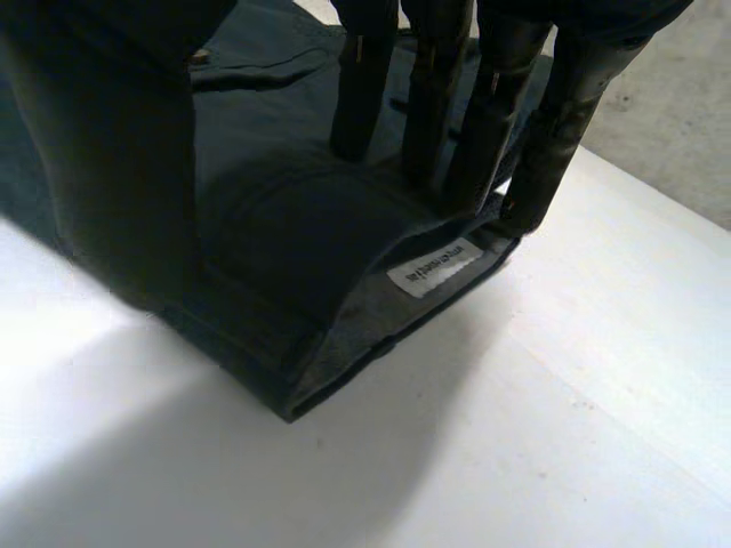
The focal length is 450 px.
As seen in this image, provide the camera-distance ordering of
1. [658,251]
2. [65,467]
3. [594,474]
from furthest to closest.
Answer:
[658,251] → [594,474] → [65,467]

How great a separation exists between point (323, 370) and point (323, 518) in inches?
1.67

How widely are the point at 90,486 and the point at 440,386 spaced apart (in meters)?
0.102

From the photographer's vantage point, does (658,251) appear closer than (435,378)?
No

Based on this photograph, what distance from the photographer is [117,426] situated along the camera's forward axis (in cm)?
10.4

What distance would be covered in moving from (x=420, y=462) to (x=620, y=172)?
1.973 feet

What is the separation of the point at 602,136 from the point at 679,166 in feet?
0.333

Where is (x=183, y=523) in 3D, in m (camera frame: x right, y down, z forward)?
(-0.038, 0.054, 0.094)

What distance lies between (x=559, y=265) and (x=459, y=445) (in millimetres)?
163

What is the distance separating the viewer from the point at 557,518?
130 mm

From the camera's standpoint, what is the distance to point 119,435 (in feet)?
0.338

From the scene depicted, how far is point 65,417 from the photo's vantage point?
10.2cm

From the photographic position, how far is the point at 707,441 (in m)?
0.187

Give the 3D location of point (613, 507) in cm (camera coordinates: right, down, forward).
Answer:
(8.0, 7.5, 14.1)

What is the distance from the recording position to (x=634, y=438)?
170mm

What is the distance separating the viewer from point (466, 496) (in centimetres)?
12.4

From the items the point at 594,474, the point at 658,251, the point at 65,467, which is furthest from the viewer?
the point at 658,251

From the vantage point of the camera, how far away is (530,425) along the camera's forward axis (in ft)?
0.506

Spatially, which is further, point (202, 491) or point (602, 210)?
point (602, 210)

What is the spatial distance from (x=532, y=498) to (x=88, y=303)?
14.1cm

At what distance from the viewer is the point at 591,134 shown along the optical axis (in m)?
0.624

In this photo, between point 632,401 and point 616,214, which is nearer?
point 632,401

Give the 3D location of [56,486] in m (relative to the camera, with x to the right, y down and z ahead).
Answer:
(-0.063, 0.045, 0.092)
